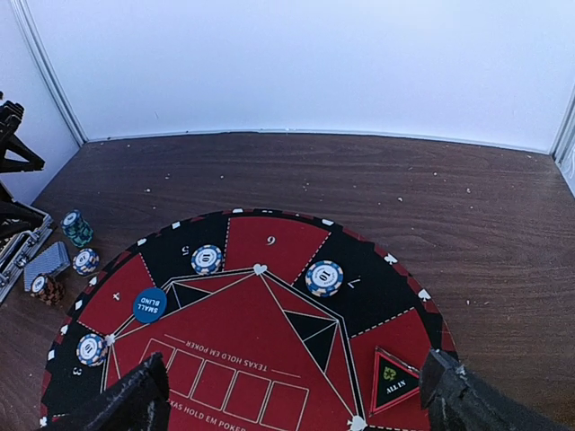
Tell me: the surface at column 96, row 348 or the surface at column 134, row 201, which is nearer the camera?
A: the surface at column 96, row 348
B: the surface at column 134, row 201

A

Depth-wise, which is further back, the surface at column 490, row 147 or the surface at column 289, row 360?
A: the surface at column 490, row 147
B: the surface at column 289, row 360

A

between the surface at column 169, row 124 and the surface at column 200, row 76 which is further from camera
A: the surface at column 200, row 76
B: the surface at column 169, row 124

B

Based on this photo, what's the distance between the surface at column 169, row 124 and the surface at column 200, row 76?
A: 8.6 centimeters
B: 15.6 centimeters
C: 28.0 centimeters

B

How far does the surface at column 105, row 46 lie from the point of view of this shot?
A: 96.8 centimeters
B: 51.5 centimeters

B

